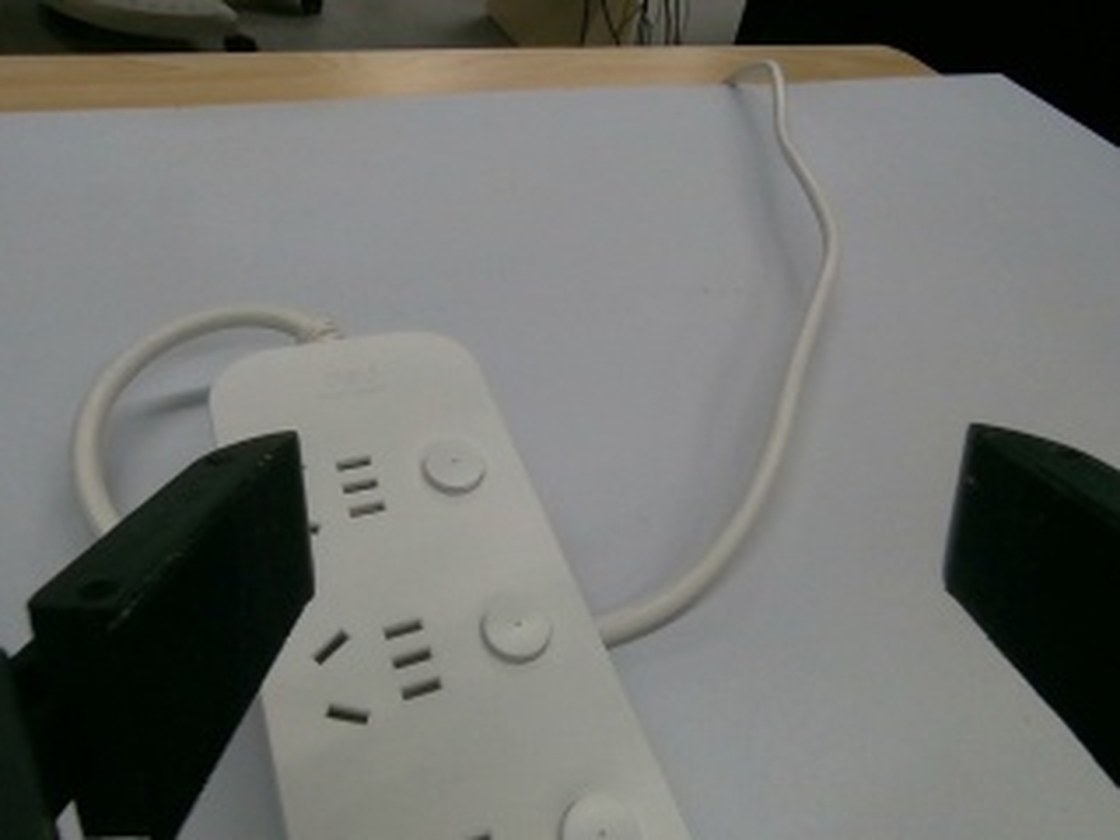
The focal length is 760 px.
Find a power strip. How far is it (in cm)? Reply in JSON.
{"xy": [453, 729], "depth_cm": 14.2}
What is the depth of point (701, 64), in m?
0.523
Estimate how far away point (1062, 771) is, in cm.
20.0
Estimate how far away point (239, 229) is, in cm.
28.7
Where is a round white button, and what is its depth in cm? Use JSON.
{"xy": [516, 624], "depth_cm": 15.7}
